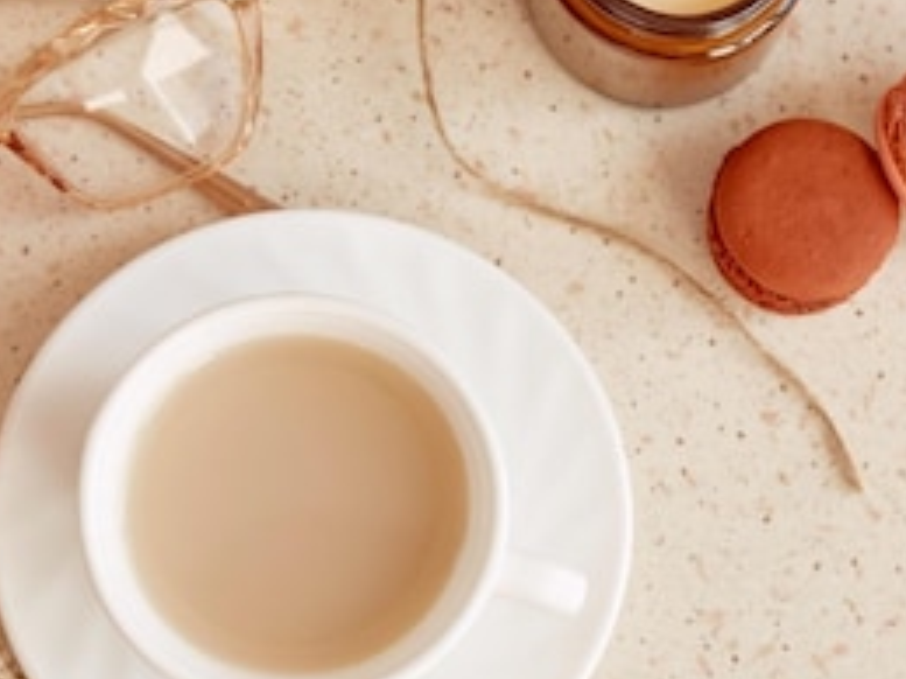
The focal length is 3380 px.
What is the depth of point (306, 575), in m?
0.74
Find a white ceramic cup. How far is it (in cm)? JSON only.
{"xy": [292, 502], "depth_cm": 73.8}
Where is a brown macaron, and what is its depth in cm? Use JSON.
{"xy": [802, 215], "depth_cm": 76.0}
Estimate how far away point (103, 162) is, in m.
0.78
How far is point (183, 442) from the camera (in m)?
0.74
